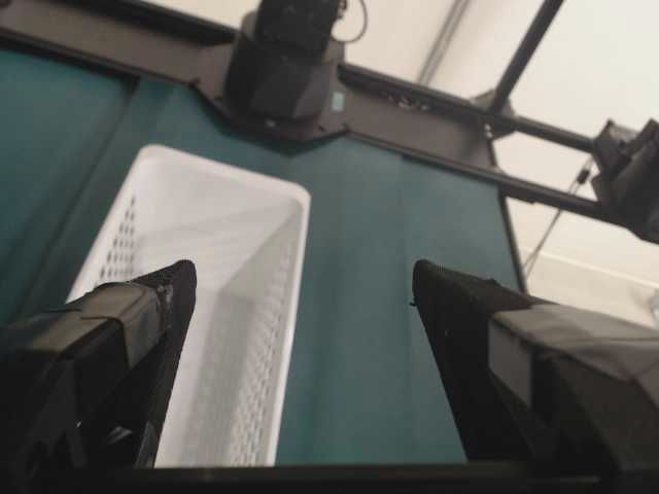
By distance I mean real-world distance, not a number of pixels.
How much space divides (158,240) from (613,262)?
1599mm

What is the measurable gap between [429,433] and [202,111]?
0.442 m

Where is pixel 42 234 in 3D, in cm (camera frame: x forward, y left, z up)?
(56.8, 23.9, 0.8)

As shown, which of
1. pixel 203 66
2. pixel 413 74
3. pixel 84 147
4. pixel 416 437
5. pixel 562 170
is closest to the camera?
pixel 416 437

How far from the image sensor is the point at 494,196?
81.7 centimetres

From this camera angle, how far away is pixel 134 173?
49.1 centimetres

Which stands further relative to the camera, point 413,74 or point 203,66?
point 413,74

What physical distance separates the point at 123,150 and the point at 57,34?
0.221 meters

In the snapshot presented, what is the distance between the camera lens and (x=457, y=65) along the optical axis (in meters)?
1.418

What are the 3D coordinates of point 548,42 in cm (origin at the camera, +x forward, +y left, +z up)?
(136.8, -48.3, 42.0)

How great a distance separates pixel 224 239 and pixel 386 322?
169mm

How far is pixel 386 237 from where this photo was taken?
2.278 ft

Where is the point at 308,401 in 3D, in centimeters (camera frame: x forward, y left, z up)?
(52.2, 0.7, -12.7)

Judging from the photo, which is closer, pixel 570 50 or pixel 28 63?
pixel 28 63

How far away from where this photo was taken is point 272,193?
1.740 ft

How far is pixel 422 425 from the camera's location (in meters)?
0.537

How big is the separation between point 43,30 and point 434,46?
2.821 feet

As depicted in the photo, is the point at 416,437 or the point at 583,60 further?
the point at 583,60

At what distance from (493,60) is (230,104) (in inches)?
32.67

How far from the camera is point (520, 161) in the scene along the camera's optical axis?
1.211 meters

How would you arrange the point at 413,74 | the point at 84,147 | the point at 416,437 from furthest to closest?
the point at 413,74
the point at 84,147
the point at 416,437

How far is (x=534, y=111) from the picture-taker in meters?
1.469

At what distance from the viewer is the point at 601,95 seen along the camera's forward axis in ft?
4.708
